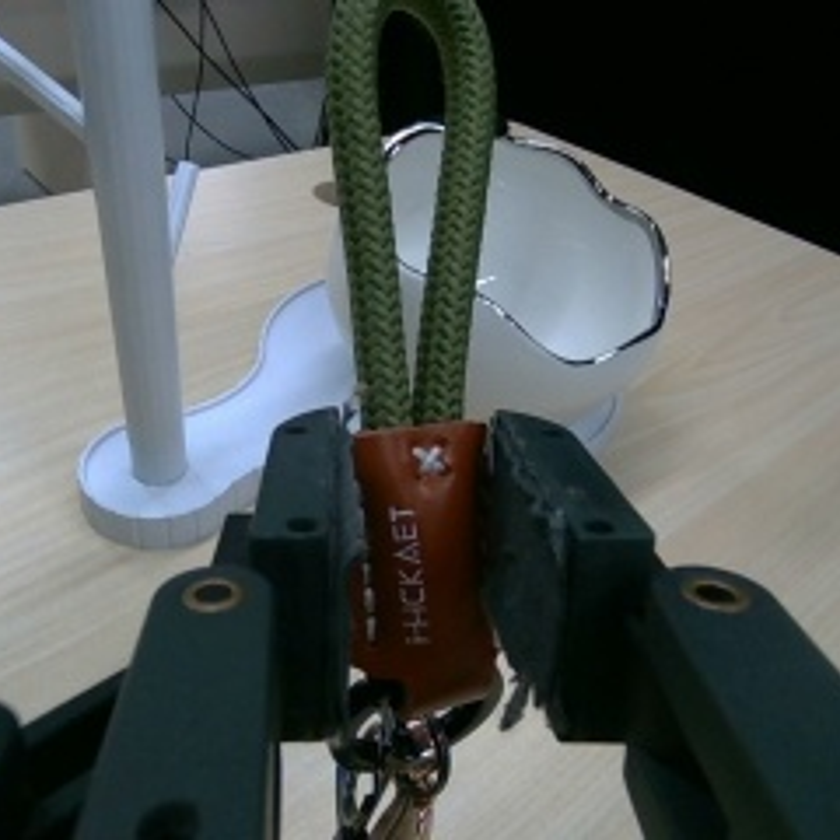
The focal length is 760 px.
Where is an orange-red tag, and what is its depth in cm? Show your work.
Position in the image: (421, 624)
Endpoints: (413, 427), (427, 710)
Size in the image = √((427 - 413)² + (710 - 427)²) = 283 px
True size ≈ 3.4 cm
Distance from the camera = focal length × true size / size in the image = 760 × 3.4 / 283 = 9.1 cm
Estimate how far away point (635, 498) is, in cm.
32.5
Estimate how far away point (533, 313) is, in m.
0.36
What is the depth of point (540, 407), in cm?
27.2
